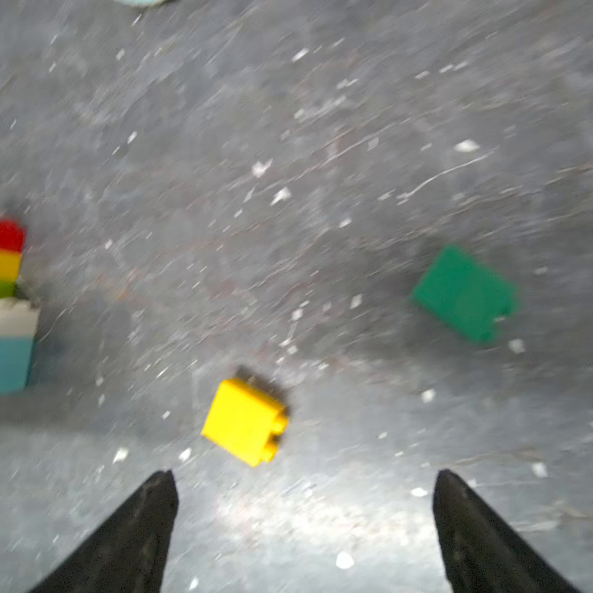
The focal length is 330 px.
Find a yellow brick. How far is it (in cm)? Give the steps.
Pixel: (245, 423)
Edges: (213, 403), (275, 439)
Apparent size = √((275 - 213)² + (439 - 403)²) = 72 px
Physical size ≈ 4.2 cm
Distance from the camera = focal length · physical size / apparent size = 330 · 4.2 / 72 = 19.2 cm
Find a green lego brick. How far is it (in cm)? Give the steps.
Pixel: (466, 295)
Edges: (446, 323), (487, 267)
Apparent size = √((487 - 446)² + (323 - 267)²) = 69 px
Physical size ≈ 3.3 cm
Distance from the camera = focal length · physical size / apparent size = 330 · 3.3 / 69 = 15.8 cm
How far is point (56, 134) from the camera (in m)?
0.275
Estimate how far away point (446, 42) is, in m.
0.197
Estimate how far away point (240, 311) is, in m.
0.216
